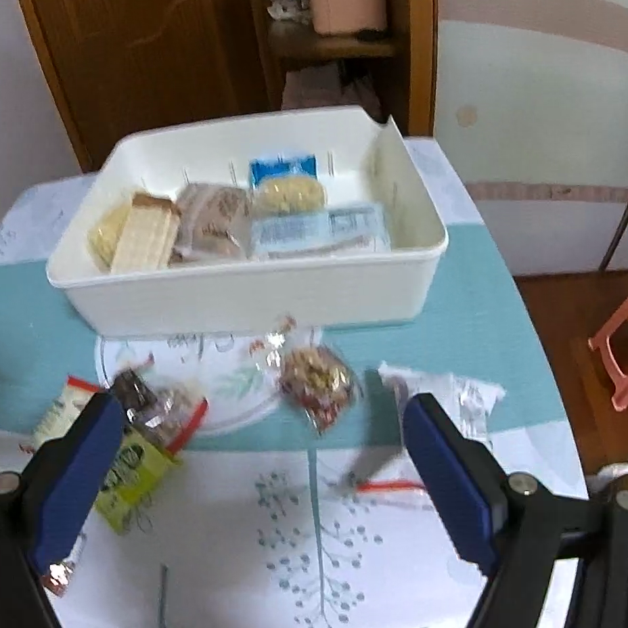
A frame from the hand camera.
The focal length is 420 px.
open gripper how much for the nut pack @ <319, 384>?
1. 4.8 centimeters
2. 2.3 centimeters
1.
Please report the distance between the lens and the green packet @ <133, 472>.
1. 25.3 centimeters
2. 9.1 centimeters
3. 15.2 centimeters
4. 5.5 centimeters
1.
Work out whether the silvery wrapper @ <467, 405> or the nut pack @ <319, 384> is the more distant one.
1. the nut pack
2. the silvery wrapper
1.
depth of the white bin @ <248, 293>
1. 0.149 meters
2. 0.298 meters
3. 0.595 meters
2.
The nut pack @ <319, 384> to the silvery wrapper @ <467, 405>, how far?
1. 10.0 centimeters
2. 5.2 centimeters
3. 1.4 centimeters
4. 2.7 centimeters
1.
